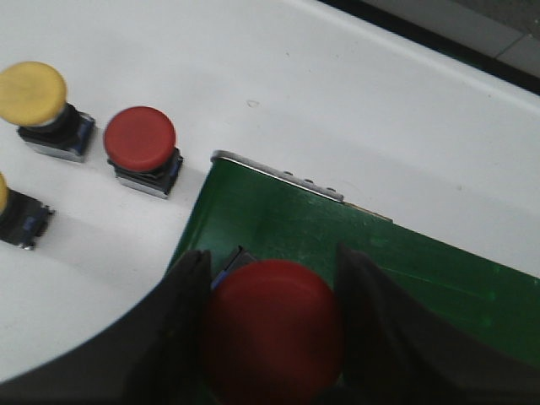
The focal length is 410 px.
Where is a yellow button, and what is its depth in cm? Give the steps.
Pixel: (32, 86)
Endpoints: (33, 62), (33, 125)
Size in pixels = 125 - 62 = 63 px
True size ≈ 3.5 cm
Depth = focal length × true size / size in pixels = 410 × 3.5 / 63 = 22.8 cm
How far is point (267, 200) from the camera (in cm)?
23.5
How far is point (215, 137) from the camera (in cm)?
31.2
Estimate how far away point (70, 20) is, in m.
0.32
